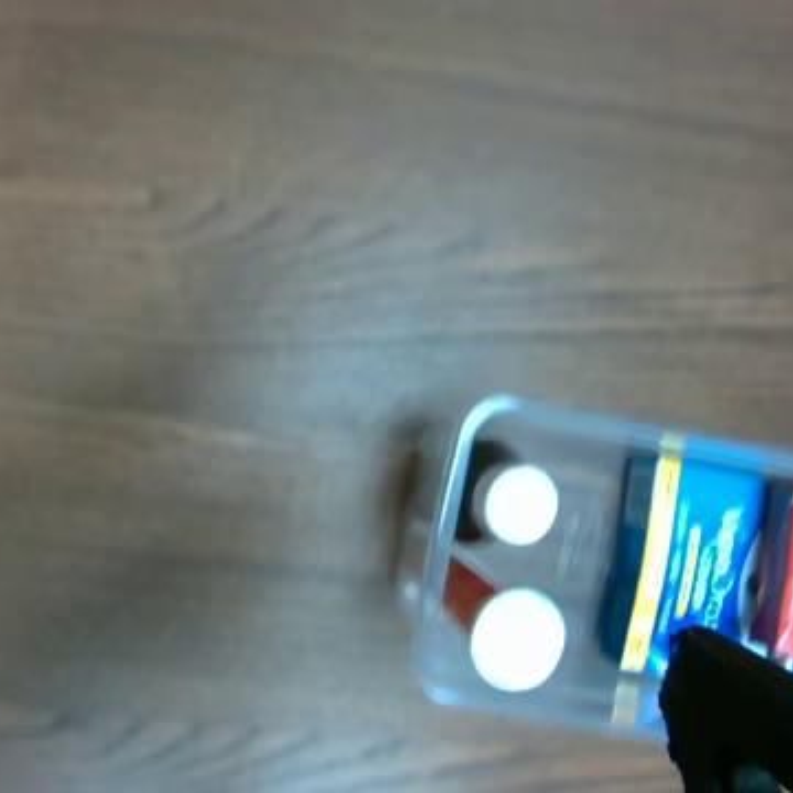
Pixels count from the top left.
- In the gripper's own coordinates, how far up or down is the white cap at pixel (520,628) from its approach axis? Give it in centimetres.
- 11.7 centimetres down.
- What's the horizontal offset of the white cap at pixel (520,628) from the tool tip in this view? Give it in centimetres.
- 7.3 centimetres right.
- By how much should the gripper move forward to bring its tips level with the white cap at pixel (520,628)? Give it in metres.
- 0.126 metres.
